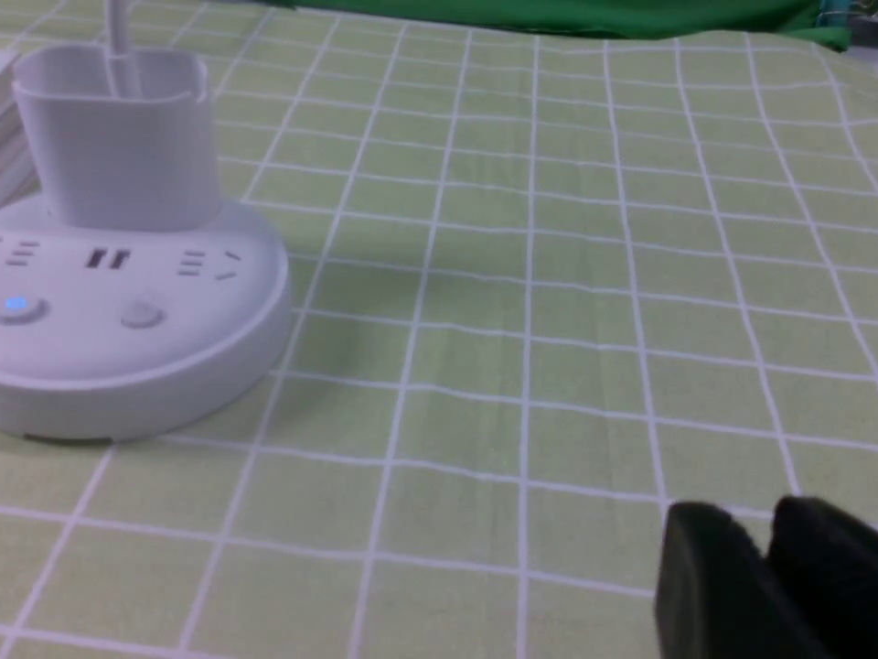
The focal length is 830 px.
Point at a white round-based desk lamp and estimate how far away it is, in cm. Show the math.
Position in the image: (104, 303)
Edge pixels: (11, 84), (165, 431)
Span in the image = sqrt((165 - 11)^2 + (431 - 84)^2) = 380 px
True span: about 13.8 cm
Distance = focal length * true span / span in the image = 830 * 13.8 / 380 = 30.1 cm
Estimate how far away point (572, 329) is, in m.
0.355
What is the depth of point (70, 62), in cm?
31.9
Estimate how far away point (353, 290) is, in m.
0.365
